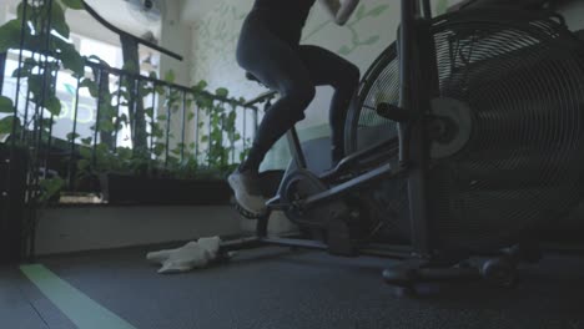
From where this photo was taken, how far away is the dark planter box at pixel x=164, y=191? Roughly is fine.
It's about 2.6 m away.
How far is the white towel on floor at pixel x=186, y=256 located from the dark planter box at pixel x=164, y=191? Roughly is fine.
Around 1.0 m, point to point.
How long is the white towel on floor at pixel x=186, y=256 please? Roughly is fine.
0.3 m or so.
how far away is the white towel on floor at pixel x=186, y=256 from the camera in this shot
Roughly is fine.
Estimated at 1.7 m.
